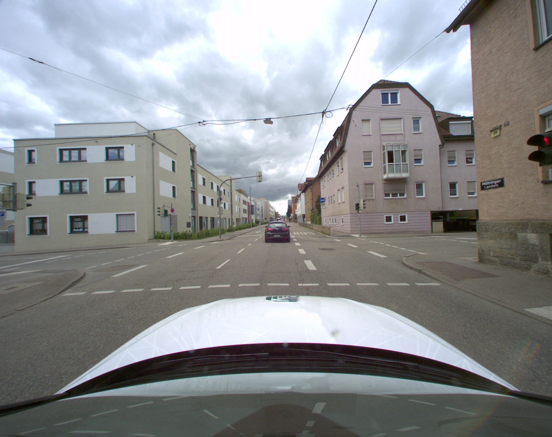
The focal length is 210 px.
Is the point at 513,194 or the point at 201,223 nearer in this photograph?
the point at 513,194

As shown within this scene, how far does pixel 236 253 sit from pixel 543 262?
936cm

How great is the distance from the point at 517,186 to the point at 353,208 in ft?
42.6

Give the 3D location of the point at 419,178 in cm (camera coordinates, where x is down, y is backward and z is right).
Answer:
(-337, -1807, 1221)

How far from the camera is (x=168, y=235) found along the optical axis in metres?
18.6

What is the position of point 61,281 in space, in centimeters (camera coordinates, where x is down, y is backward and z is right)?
(171, -556, -588)

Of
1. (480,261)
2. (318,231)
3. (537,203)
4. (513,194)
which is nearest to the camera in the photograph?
(537,203)

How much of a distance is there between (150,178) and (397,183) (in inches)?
883

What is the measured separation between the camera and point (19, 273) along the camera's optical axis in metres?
7.40

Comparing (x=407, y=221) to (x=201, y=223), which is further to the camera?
(x=201, y=223)

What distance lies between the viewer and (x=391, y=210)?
18069 millimetres

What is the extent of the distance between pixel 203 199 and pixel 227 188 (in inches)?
588

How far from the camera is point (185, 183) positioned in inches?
1023

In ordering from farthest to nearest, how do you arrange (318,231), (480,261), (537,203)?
(318,231) > (480,261) > (537,203)

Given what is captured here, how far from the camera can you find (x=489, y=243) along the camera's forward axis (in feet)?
19.1

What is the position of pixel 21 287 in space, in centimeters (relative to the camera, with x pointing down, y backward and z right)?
(174, -521, -653)

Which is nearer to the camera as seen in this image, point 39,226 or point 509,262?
point 509,262

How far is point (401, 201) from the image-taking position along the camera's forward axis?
18069 millimetres

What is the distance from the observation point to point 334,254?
354 inches

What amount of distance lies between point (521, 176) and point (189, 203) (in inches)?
1109

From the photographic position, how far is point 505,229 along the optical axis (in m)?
5.37

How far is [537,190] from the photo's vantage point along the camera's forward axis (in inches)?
186

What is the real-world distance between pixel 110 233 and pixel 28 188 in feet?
28.7
